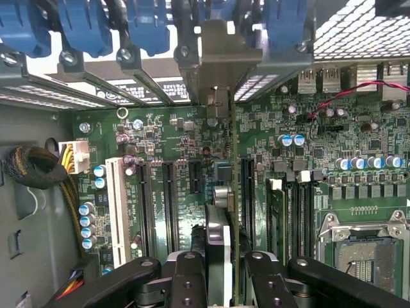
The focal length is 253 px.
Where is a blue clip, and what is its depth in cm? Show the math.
Position in the image: (147, 29)
Edges: (128, 29), (166, 24)
Apparent size = √((166 − 128)² + (29 − 24)²) = 38 px
Physical size ≈ 1.1 cm
Depth = focal length × physical size ÷ apparent size = 253 × 1.1 ÷ 38 = 7.3 cm
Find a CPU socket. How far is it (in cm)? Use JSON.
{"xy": [366, 253], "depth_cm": 20.5}
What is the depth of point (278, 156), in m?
0.200
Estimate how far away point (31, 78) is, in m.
0.093
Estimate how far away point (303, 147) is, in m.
0.199
